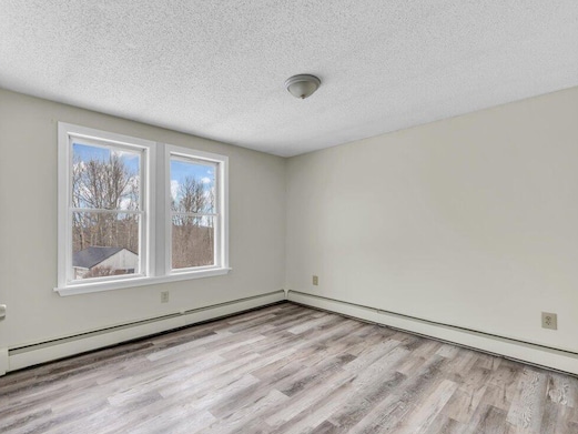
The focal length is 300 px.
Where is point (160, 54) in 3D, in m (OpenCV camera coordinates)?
(-0.82, -1.02, 1.89)

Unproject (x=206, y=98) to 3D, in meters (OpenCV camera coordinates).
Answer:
(-0.70, -0.99, 2.51)

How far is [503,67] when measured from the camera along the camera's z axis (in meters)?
2.15

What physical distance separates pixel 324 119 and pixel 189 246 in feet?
6.92

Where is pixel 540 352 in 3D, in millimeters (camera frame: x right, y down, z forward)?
(2047, 1110, 2529)

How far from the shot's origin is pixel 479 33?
1.79 meters

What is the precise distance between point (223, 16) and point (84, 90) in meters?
1.48

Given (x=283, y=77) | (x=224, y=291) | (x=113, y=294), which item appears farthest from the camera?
(x=224, y=291)

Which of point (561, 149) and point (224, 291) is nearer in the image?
point (561, 149)

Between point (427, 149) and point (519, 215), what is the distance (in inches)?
40.7

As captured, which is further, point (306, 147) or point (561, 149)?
point (306, 147)

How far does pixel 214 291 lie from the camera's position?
3637 millimetres

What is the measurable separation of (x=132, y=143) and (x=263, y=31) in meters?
1.94

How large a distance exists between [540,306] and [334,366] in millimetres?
1761

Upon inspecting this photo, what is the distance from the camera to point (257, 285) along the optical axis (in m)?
4.18

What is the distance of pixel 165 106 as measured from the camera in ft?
8.67

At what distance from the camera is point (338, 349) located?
2.83 meters

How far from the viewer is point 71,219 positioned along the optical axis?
8.52ft

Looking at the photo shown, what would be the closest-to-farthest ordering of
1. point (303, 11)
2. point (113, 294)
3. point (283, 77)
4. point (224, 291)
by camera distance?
point (303, 11) → point (283, 77) → point (113, 294) → point (224, 291)

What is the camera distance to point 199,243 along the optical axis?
3.63m

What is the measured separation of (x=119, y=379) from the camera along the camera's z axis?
2171 mm

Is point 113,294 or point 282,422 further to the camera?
point 113,294

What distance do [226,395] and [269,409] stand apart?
33cm
